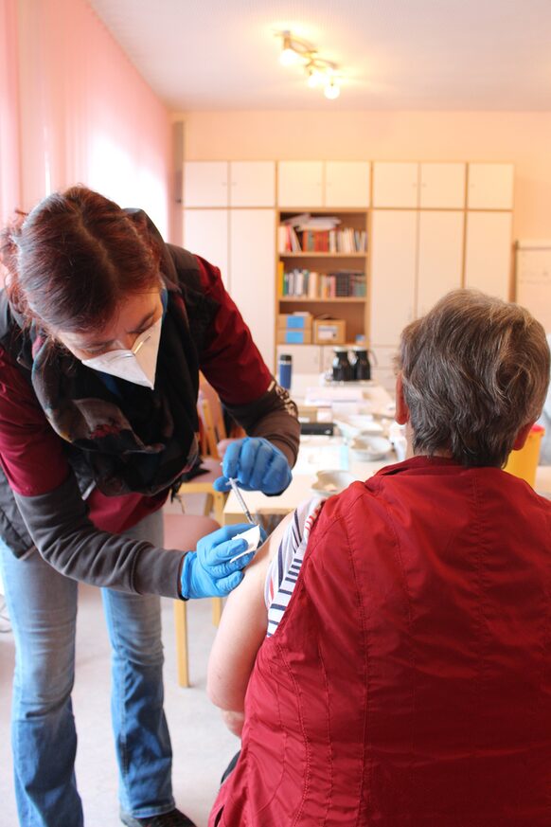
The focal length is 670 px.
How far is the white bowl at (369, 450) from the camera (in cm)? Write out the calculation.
Edges: (350, 448), (392, 448)
Physical size ≈ 14.0 cm
Size in the image = 392 - 350 = 42 px
Depth = focal length * physical size / size in the image = 670 * 14.0 / 42 = 223.3 cm
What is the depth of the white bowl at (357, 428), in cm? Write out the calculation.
Edges: (336, 426), (383, 426)
Physical size ≈ 18.1 cm
Size in the image = 383 - 336 = 47 px
Depth = focal length * physical size / size in the image = 670 * 18.1 / 47 = 258.0 cm
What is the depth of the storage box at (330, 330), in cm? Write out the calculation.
Edges: (312, 332), (345, 332)
Physical size ≈ 30.1 cm
Size in the image = 345 - 312 = 33 px
Depth = focal length * physical size / size in the image = 670 * 30.1 / 33 = 611.1 cm
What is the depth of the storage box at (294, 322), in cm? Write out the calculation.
Edges: (277, 321), (312, 321)
Physical size ≈ 31.6 cm
Size in the image = 312 - 277 = 35 px
Depth = focal length * physical size / size in the image = 670 * 31.6 / 35 = 604.9 cm
